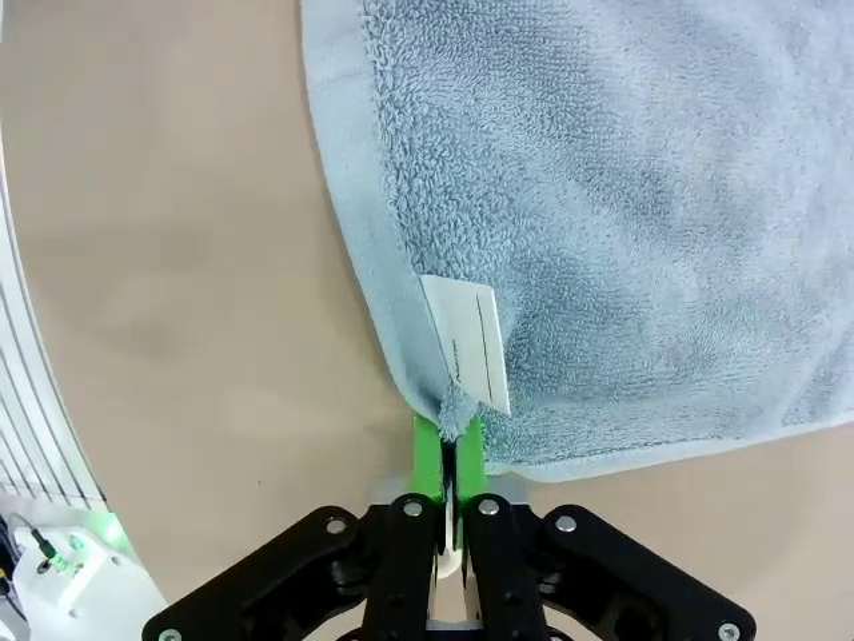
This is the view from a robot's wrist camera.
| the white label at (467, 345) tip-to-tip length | 3.9 centimetres |
